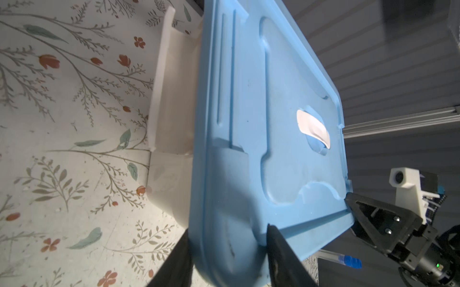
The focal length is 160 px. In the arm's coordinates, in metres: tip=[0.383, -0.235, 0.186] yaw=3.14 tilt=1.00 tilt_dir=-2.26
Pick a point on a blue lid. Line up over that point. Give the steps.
Blue lid: pixel (270, 175)
Spot straight below the gripper: (228, 236)
Offset right in the picture ≈ 0.037 m
Offset up in the picture ≈ 0.034 m
Picture right, in the arm's axes = (cos(yaw), sin(yaw)) = (cos(3.14), sin(3.14)) = (-1.000, 0.002)
Picture up, in the arm's axes = (-sin(yaw), cos(yaw)) = (-0.002, -1.000)
Move = offset right × picture right + offset up × picture up = 0.037 × (-1.000, 0.002) + 0.034 × (-0.002, -1.000) = (-0.037, -0.034) m
Target = tip + move = (0.383, -0.235) + (-0.037, -0.034) = (0.346, -0.269) m
Length of the move = √((-0.037)² + (-0.034)²) = 0.050 m
Lined up before the move (within 0.02 m)? 0.050 ≥ 0.02, so no
